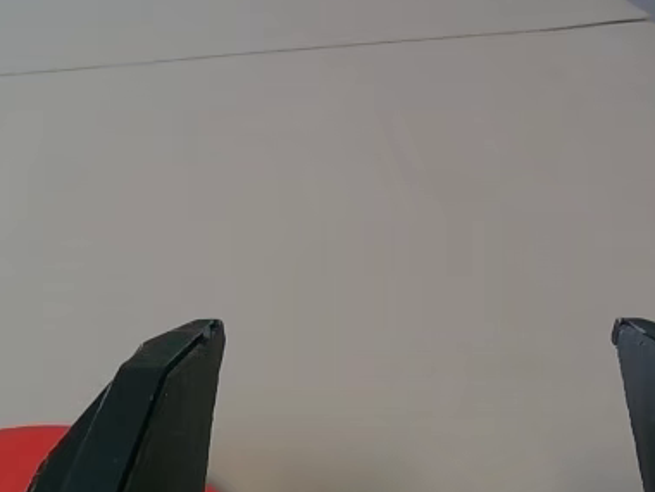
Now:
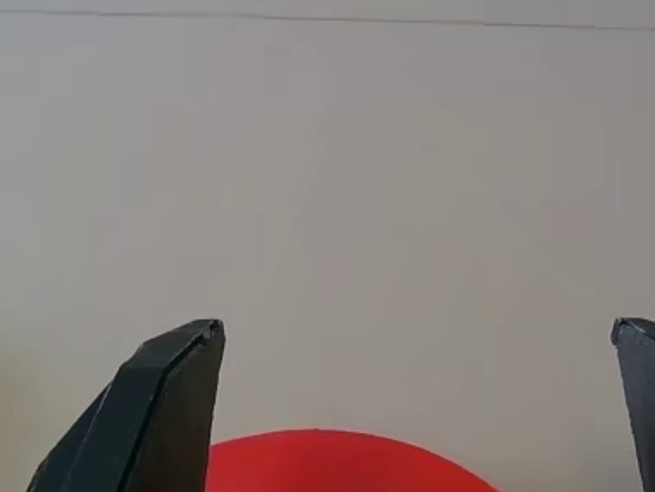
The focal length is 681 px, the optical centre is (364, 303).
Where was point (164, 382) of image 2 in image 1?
on the gripper
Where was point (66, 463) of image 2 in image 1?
on the gripper
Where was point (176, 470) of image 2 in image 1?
on the gripper
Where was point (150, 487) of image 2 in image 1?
on the gripper
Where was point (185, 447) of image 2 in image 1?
on the gripper
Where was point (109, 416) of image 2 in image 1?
on the gripper
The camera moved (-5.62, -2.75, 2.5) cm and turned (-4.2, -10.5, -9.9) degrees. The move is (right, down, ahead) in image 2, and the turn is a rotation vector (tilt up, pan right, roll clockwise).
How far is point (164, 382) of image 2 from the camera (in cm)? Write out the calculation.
In image 1: it moves with the camera, so can't triangulate
Estimated depth: about 9.2 cm
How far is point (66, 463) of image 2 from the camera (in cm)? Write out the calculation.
In image 1: it moves with the camera, so can't triangulate
Estimated depth: about 7.8 cm
